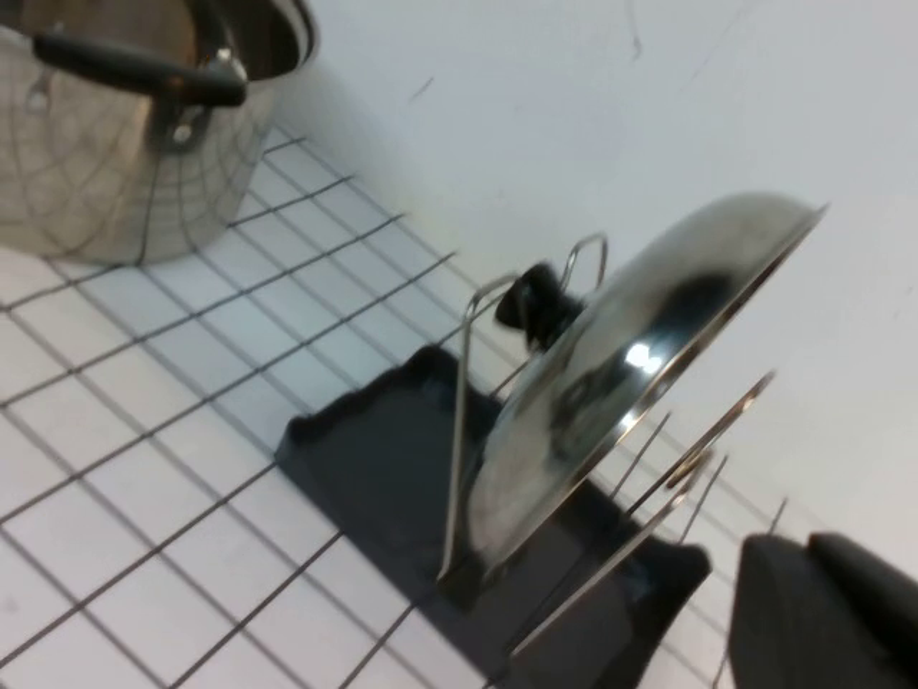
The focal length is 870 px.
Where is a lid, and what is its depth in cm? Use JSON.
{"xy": [584, 391], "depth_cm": 27.6}
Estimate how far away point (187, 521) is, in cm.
39.5
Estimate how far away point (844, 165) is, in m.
0.507
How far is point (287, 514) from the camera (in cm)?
41.8
